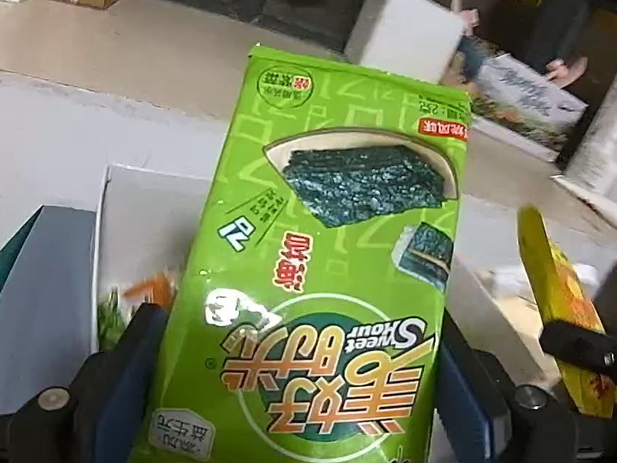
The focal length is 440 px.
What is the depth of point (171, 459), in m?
0.089
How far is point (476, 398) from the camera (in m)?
0.076
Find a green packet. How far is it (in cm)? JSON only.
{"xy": [291, 404], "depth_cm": 9.6}
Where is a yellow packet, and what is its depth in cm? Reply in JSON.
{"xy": [558, 293], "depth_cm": 18.7}
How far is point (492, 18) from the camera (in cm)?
93.9
